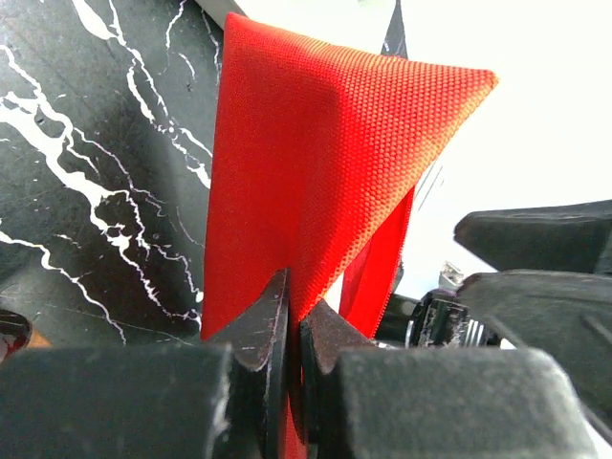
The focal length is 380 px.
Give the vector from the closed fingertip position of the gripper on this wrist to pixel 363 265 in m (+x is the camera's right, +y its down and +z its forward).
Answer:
(0.033, -0.003, 0.031)

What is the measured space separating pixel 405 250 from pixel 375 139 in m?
0.48

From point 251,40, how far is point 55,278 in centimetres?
14.0

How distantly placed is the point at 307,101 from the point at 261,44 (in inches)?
1.64

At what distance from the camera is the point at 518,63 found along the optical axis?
17.18 inches

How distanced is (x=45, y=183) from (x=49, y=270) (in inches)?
1.59

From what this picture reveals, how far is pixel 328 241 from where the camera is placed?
0.314ft

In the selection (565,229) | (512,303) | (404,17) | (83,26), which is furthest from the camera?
(404,17)

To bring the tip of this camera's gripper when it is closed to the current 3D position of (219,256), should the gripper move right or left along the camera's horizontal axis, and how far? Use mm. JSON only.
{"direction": "left", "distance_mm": 34}

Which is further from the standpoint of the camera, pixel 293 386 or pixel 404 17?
pixel 404 17

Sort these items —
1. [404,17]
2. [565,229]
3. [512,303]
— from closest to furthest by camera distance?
[512,303], [565,229], [404,17]

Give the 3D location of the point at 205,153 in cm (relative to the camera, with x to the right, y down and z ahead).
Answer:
(-5.9, -4.9, 23.4)

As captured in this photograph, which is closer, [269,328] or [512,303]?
[269,328]

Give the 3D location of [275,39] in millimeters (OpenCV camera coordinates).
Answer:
(-8, -69, 134)

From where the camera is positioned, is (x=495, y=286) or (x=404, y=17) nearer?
(x=495, y=286)

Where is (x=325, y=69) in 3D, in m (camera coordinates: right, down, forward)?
(0.008, -0.047, 0.107)

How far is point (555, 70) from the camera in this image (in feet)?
1.39

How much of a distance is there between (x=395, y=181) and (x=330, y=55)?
46 millimetres

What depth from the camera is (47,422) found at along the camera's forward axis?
0.03m

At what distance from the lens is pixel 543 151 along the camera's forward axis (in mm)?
495

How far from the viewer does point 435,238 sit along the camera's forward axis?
66.2cm

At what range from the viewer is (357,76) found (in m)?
0.10

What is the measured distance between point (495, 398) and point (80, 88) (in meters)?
0.20

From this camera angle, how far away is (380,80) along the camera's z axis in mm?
97

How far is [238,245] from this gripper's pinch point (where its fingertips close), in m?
0.03

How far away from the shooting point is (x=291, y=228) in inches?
5.00

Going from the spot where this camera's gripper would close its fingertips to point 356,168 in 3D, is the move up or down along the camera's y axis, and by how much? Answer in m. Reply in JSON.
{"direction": "up", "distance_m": 0.035}
